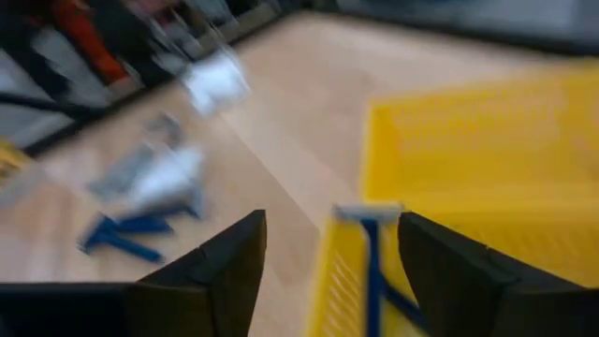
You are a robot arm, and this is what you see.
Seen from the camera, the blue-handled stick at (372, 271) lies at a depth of 17.5 cm.
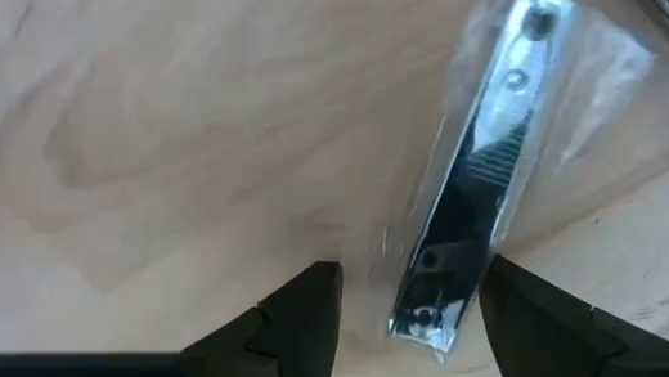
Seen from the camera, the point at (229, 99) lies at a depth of 8.1 cm.
